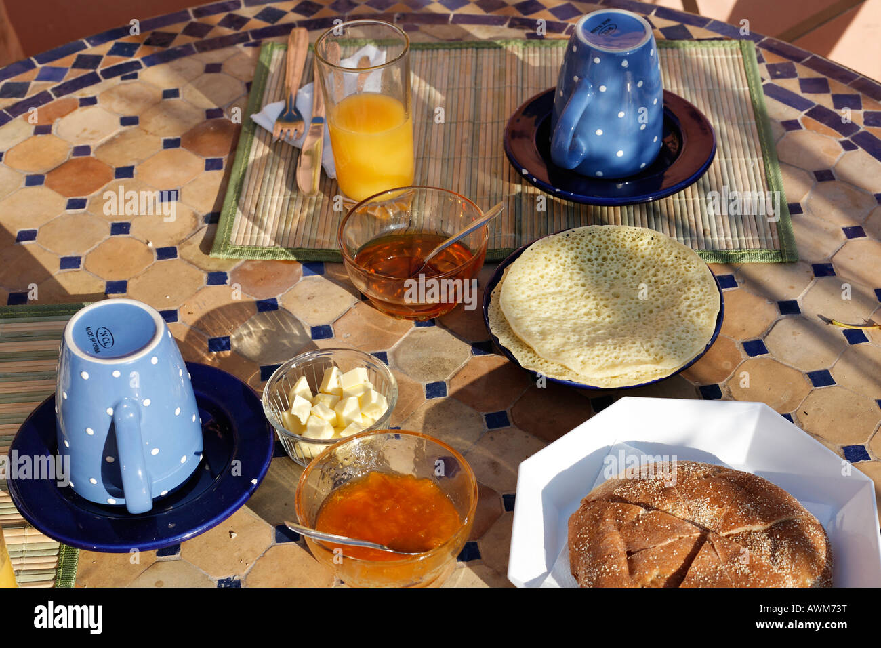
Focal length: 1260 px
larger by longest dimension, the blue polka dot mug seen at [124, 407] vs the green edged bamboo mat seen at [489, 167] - the green edged bamboo mat
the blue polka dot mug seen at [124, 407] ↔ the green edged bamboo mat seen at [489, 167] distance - 426 mm
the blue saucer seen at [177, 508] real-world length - 152 mm
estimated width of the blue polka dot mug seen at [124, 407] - 76 mm
